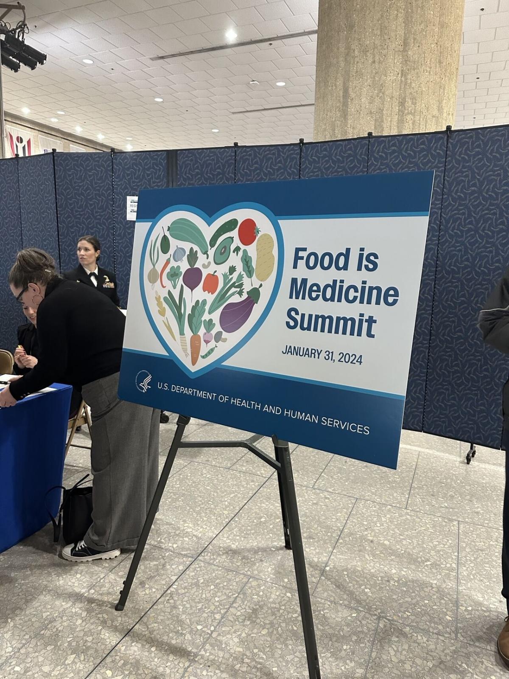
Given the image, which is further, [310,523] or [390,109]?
[390,109]

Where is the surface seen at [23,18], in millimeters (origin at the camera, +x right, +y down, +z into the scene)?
(-3128, -4352, 6039)

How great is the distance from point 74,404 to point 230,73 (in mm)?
7119

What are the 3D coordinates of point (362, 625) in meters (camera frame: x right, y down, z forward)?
(0.42, 1.11, 1.73)

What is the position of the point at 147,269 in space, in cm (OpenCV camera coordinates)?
(-39, -26, 162)

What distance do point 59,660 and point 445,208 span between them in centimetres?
320

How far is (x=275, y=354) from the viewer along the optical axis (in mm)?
1332

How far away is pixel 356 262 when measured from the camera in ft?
3.93

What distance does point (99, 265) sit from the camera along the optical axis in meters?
4.20

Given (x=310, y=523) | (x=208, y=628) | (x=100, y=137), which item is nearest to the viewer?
(x=208, y=628)

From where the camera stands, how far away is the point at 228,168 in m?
3.70

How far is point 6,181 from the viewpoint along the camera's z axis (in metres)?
4.66

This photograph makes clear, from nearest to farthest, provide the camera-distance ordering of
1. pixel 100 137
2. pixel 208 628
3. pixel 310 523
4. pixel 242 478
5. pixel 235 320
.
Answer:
1. pixel 235 320
2. pixel 208 628
3. pixel 310 523
4. pixel 242 478
5. pixel 100 137

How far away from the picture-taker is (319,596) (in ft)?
6.15

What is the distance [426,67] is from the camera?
338 centimetres

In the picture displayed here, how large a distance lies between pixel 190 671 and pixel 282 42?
296 inches

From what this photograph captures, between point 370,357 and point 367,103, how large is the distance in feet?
9.83

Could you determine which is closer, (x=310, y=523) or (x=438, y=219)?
(x=310, y=523)

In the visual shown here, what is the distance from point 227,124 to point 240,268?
10783 millimetres

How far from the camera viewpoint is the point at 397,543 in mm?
2229

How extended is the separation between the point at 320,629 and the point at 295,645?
128 mm

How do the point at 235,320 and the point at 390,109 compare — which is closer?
the point at 235,320

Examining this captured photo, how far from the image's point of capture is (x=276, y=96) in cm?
886
